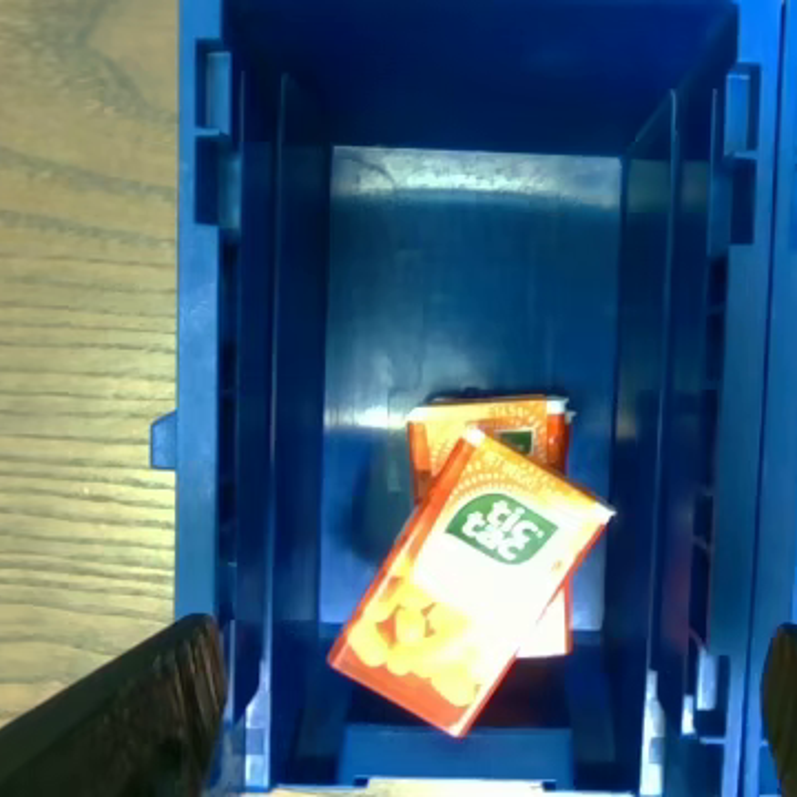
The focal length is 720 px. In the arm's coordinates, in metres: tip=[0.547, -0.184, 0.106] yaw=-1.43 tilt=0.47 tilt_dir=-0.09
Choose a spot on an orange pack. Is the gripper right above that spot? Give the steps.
Orange pack: pixel (474, 581)
Where the gripper would land: (466, 561)
Offset right in the picture ≈ 0.002 m
Offset up in the picture ≈ -0.004 m
Picture right, in the arm's axes = (cos(yaw), sin(yaw)) = (cos(-1.43), sin(-1.43)) = (0.140, -0.990)
Picture up, in the arm's axes = (-sin(yaw), cos(yaw)) = (0.990, 0.140)
Move = offset right × picture right + offset up × picture up = 0.002 × (0.140, -0.990) + (-0.004) × (0.990, 0.140) = (-0.004, -0.003) m
Target = tip + move = (0.547, -0.184) + (-0.004, -0.003) = (0.543, -0.187) m
Distance to move = √((-0.004)² + (-0.003)²) = 0.005 m
Lined up (within 0.02 m)? 0.005 < 0.02, so yes
